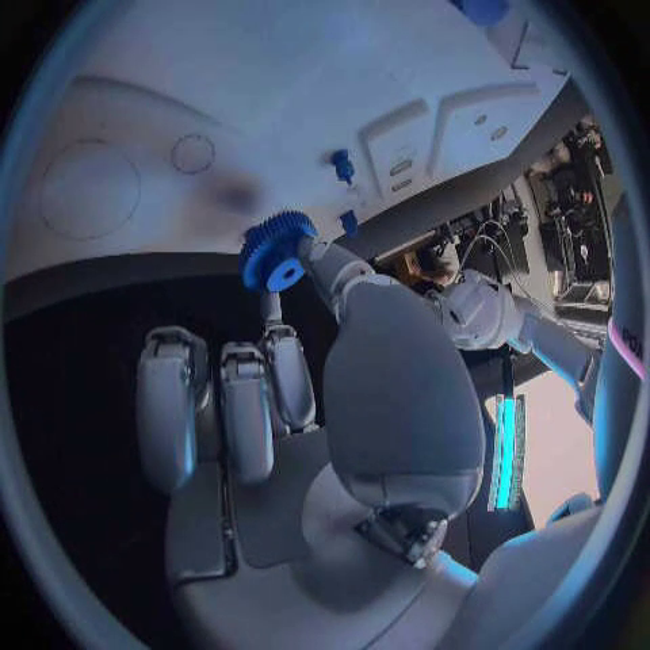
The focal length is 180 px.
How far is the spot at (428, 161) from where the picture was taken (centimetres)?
~14.3 cm

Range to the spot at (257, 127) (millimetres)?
~72 mm

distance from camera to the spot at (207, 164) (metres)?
~0.077 m

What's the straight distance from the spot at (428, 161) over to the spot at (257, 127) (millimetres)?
~173 mm

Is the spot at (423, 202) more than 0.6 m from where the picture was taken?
no

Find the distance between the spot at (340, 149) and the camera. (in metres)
~0.112 m

